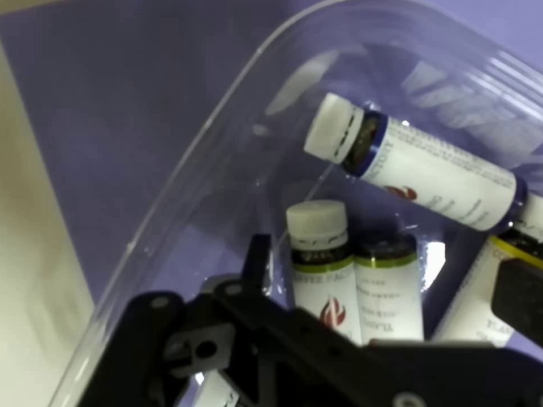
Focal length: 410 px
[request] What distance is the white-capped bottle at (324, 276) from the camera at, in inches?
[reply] 5.9 in
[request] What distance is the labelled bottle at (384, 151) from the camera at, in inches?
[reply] 5.5 in
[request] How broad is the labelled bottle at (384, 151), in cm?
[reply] 2.4 cm
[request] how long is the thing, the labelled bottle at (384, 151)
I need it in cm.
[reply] 8.4 cm
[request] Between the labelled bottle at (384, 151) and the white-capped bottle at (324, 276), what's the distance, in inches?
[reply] 1.9 in
